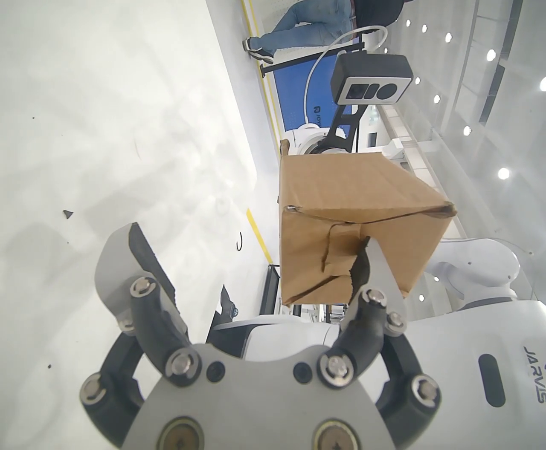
Q: How far off is the point at <346, 199> from whoever took this picture, in millimeters? Reply in plain English.
A: Measured from the camera, the point at <346, 199> is 106 mm away.
Q: How far off is the point at <106, 254> from whoever took this picture, in millimeters? Reply in plain English.
A: Measured from the camera, the point at <106, 254> is 80 mm away.
Q: How far off is the point at <295, 114> from whoever took this picture, in millimeters? Reply in plain English.
A: Measured from the camera, the point at <295, 114> is 2883 mm away.
Q: How far off is the point at <306, 212> from whoever took this picture, in millimeters? Reply in plain English.
A: Measured from the camera, the point at <306, 212> is 102 mm away.
Q: How far off is the point at <466, 96> from whoever took this picture, in millimeters? Reply in plain English.
A: Measured from the camera, the point at <466, 96> is 3222 mm away.
Q: How far off is the point at <191, 29> from whoever took this picture, in millimeters? Reply in plain English.
A: Measured from the camera, the point at <191, 29> is 323 mm away.
Q: I'd like the distance from the camera to the point at <215, 144>. Measure in millimeters. Reply in plain English.
A: Looking through the camera, the point at <215, 144> is about 405 mm away.
Q: How distant is the point at <346, 199> from the point at <295, 114>, in millimeters? Reply in plain English.
A: The point at <295, 114> and the point at <346, 199> sit about 3249 mm from each other.
